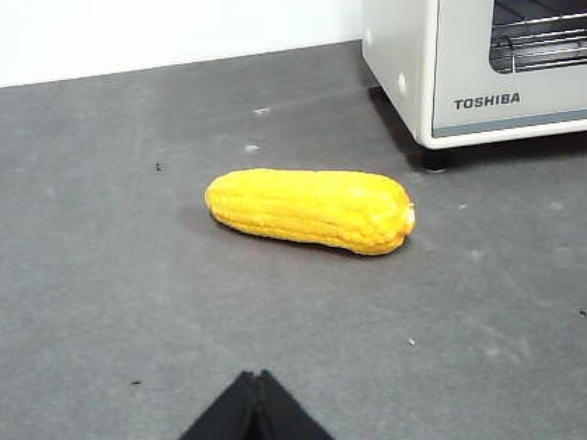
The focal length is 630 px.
jaw tips to the yellow ridged vegetable at (x=360, y=213) forward along the approach axis (centimetres) ... 23.2
the yellow ridged vegetable at (x=360, y=213) L/R of the jaws ... right
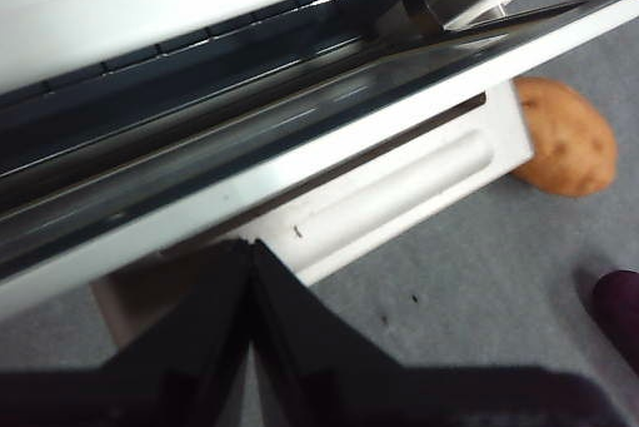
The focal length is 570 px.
jaw tips to the potato at (x=573, y=163) forward along the approach axis (centimetres) ... 21.4
the potato at (x=573, y=163) L/R of the jaws ... right
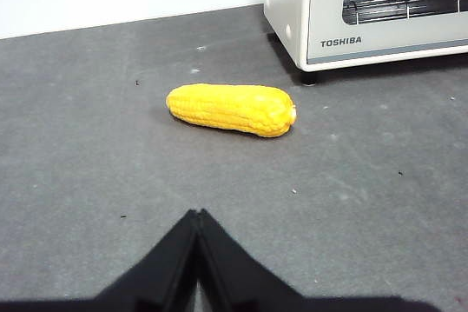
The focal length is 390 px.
jaw tips to the yellow ridged vegetable at (x=262, y=111) forward along the approach axis (centimetres) ... 23.2
the yellow ridged vegetable at (x=262, y=111) L/R of the jaws ... right
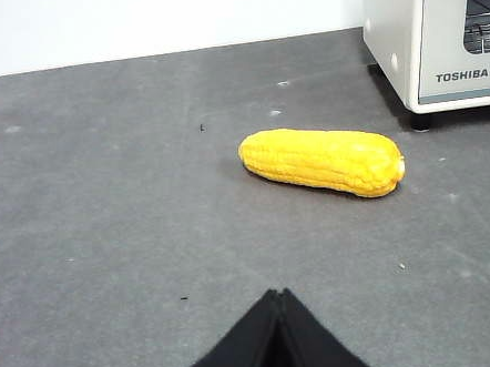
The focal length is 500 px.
jaw tips to the yellow ridged vegetable at (x=361, y=164) forward along the approach axis (centimetres) ... 23.2
the yellow ridged vegetable at (x=361, y=164) L/R of the jaws ... right
